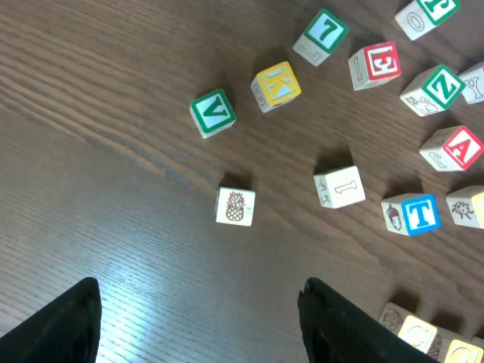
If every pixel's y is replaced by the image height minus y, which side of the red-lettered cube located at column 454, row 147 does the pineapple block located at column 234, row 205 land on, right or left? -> left
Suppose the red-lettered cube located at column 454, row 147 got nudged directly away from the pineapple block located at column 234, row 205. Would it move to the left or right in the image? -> right
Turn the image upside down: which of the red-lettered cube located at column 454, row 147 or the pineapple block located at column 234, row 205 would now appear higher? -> the pineapple block
